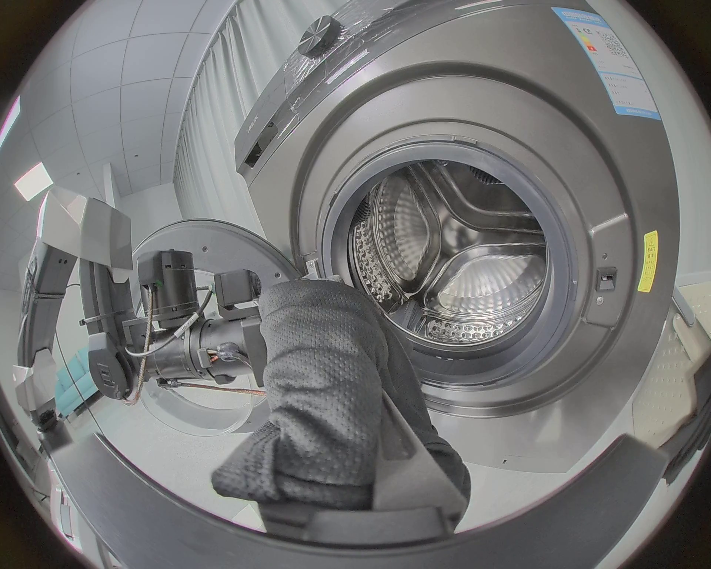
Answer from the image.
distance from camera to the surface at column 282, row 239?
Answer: 33.8 cm.
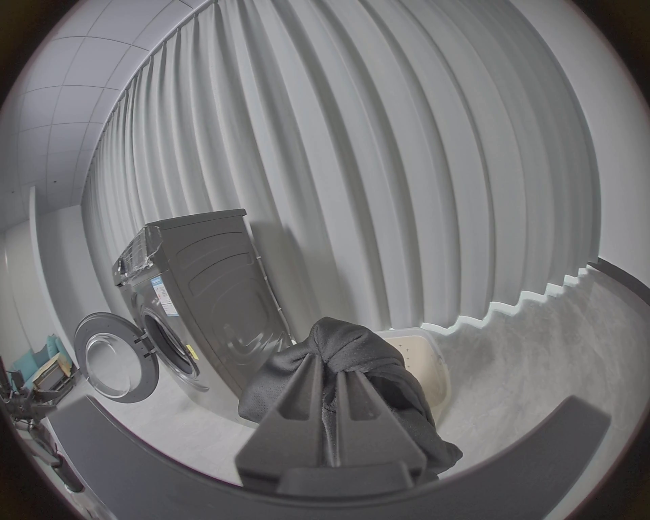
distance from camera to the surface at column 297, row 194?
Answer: 75.0 cm.
